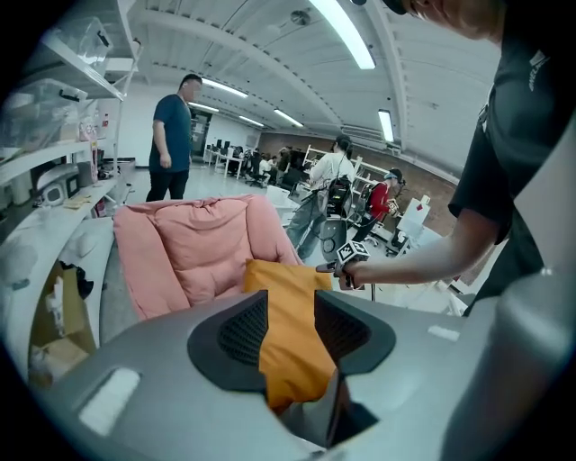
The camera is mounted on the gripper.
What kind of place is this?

An indoor workshop or office

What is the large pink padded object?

It is a cushioned pink chair.

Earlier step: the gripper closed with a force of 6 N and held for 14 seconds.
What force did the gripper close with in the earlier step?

The gripper closed with a force of 6 N.

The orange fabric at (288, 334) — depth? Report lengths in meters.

Roughly 0.35 m.

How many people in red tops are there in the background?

One

